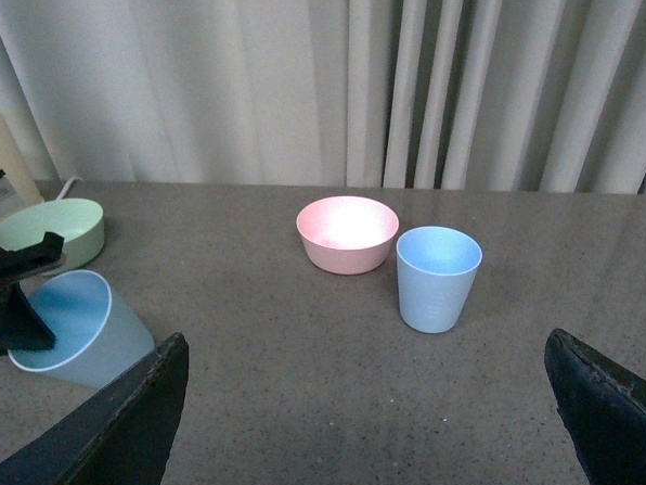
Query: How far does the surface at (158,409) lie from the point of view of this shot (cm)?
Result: 8.4
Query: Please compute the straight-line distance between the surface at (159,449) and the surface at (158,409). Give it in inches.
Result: 0.4
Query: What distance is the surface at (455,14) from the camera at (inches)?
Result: 20.6
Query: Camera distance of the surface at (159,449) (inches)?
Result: 3.4
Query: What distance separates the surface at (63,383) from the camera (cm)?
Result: 37.4
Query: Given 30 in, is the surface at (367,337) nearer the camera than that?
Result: yes
